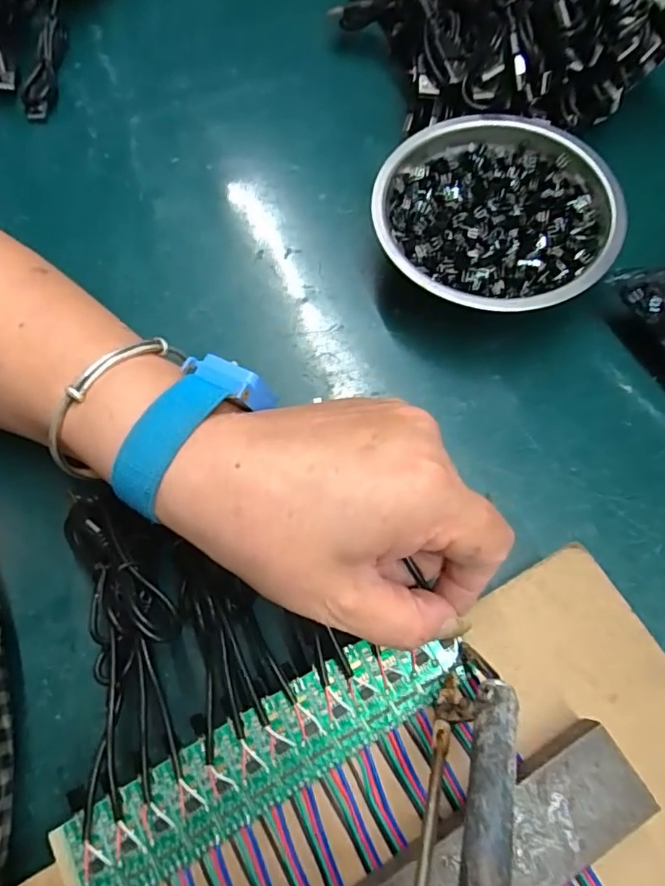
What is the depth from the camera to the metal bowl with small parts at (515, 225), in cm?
30.9
